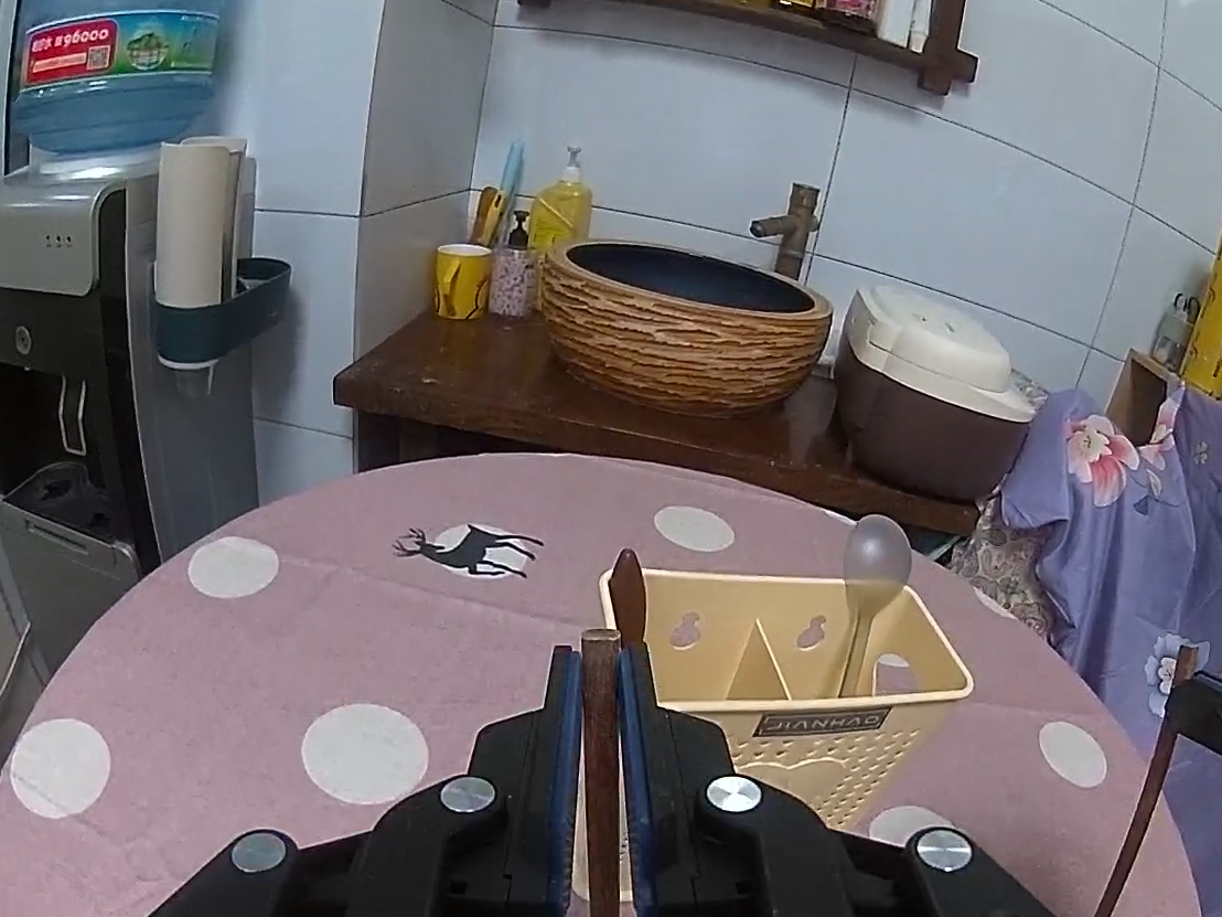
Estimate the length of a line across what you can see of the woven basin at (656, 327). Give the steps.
Physical size ≈ 33.8 cm
Edges: (542, 299), (815, 362)
Size in the image = √((815 - 542)² + (362 - 299)²) = 280 px
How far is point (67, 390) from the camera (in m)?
0.59
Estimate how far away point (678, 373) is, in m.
0.74
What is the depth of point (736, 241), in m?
1.06
